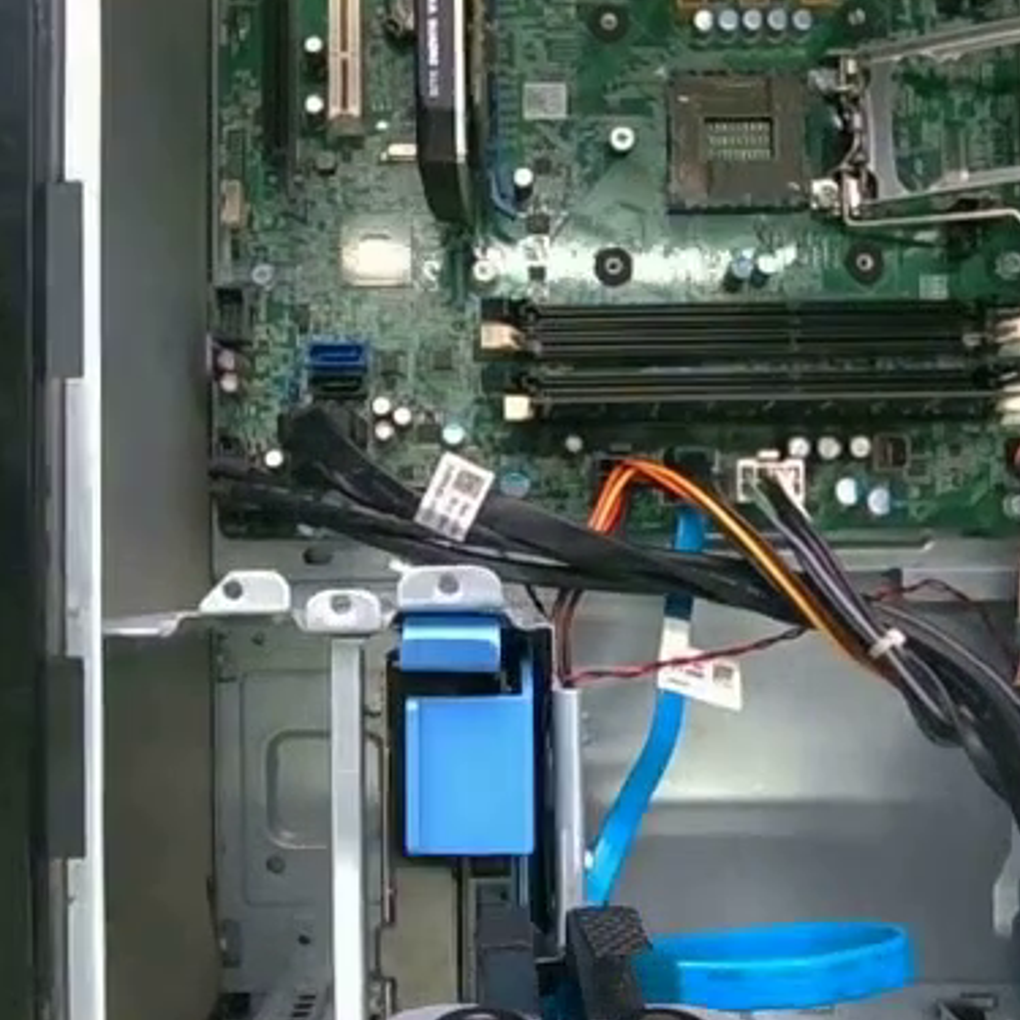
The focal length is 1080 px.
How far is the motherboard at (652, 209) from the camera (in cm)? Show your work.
True span ≈ 23.5 cm
Edge pixels: (216, 209), (1018, 209)
Span in the image = 1018 - 216 = 802 px
Depth = focal length * true span / span in the image = 1080 * 23.5 / 802 = 31.6 cm
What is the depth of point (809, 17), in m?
0.318
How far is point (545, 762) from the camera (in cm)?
19.0
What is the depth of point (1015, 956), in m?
0.331
